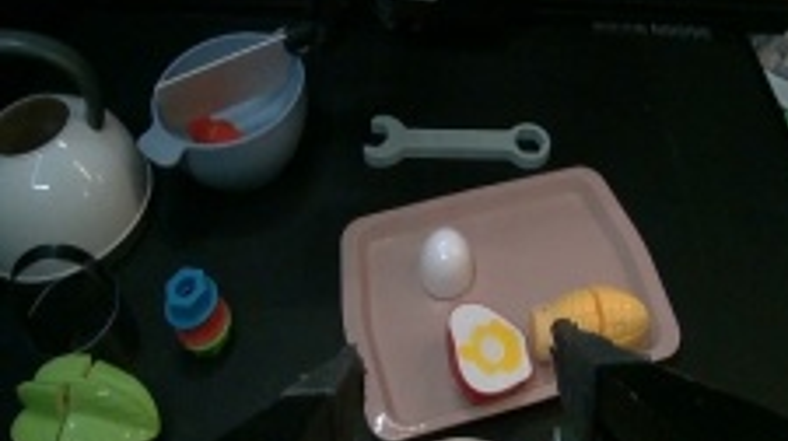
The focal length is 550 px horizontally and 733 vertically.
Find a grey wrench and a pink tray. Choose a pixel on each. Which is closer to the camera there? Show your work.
Grey wrench: at (457, 145), depth ≈ 48.5 cm
Pink tray: at (397, 320), depth ≈ 39.9 cm
Comparison: 39.9 < 48.5
Answer: pink tray
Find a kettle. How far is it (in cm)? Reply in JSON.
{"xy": [54, 155], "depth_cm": 39.0}
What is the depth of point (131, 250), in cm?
43.3
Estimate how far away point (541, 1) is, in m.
0.596
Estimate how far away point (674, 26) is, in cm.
59.1
